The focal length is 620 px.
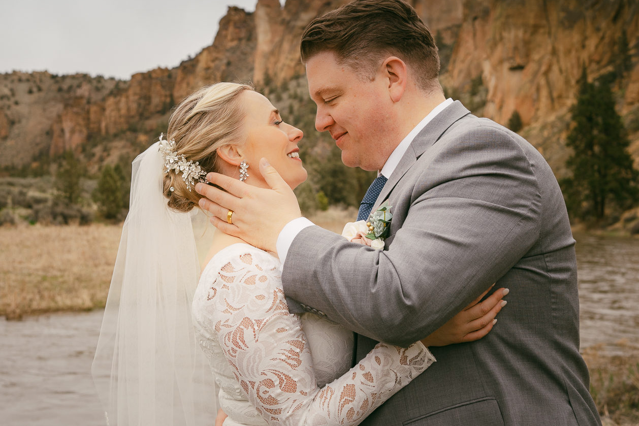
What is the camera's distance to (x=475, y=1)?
73614 mm

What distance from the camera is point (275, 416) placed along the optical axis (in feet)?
5.99

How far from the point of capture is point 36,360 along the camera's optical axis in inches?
354

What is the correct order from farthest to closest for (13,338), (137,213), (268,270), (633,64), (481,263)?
(633,64), (13,338), (137,213), (268,270), (481,263)

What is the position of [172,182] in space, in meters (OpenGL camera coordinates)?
(-0.59, 0.13, -2.47)

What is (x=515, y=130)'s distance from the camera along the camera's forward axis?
176 ft

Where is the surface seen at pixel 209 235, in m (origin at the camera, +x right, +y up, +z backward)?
(-0.63, -0.13, -3.51)

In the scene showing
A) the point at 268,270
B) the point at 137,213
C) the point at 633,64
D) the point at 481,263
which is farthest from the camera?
the point at 633,64

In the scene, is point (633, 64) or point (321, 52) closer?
point (321, 52)

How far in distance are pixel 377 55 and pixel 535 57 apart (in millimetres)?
58446

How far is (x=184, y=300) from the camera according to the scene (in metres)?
2.90

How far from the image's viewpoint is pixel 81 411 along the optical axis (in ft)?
23.6

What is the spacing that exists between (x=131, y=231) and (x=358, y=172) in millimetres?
43209

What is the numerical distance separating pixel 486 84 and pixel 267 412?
63.9 m

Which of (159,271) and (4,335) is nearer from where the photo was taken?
(159,271)

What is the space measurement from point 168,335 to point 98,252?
57.7ft

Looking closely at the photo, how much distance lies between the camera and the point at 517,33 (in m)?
56.8

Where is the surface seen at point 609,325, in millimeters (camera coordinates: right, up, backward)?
(5056, -1969, -11220)

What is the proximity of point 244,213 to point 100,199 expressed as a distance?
106 ft

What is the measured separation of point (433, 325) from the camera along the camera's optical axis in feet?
5.04

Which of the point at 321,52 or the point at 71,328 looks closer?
the point at 321,52

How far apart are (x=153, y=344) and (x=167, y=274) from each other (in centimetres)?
31

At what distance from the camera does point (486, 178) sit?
1.66 m
